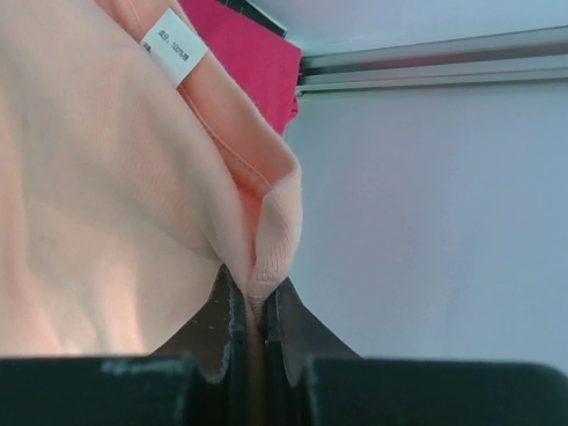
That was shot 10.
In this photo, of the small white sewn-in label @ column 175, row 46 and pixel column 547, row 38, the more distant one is pixel column 547, row 38.
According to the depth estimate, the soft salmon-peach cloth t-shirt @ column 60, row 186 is 6.4 inches from the camera.
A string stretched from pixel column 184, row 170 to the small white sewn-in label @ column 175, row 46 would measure 1.7 inches.
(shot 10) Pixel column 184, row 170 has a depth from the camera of 5.7 inches.
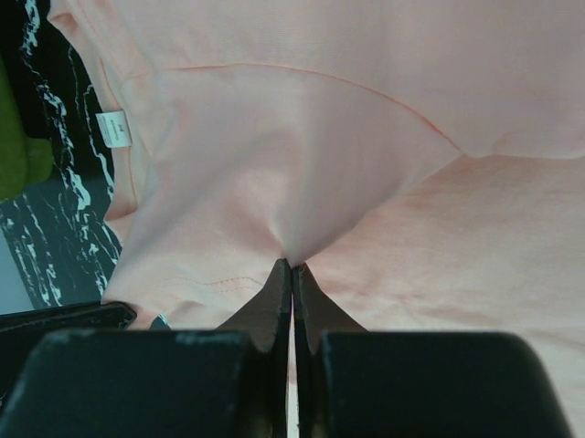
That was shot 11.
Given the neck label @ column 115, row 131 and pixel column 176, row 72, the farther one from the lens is the neck label @ column 115, row 131.
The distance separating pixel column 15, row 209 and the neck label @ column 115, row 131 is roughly 11.0 inches.
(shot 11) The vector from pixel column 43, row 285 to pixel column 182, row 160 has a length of 15.9 inches.
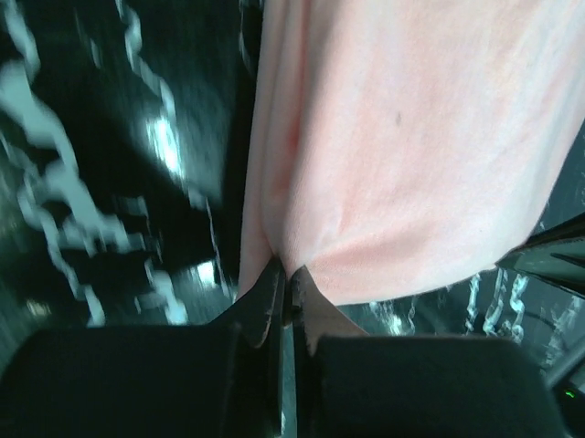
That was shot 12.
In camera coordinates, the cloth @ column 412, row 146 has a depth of 6.2 inches.
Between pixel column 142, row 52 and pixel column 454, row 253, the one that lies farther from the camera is pixel column 454, row 253.
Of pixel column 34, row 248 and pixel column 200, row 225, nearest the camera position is pixel column 34, row 248.
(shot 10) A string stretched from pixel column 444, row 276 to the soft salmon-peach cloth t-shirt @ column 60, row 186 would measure 10.3 inches.
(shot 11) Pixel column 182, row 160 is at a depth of 8.1 inches.
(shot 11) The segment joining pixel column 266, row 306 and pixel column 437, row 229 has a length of 4.2 inches.
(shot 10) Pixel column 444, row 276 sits 12.9 inches from the camera.
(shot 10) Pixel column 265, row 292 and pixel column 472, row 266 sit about 9.5 inches from each other.
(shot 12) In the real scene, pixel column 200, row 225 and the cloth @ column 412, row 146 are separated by 3.8 inches, point to point.
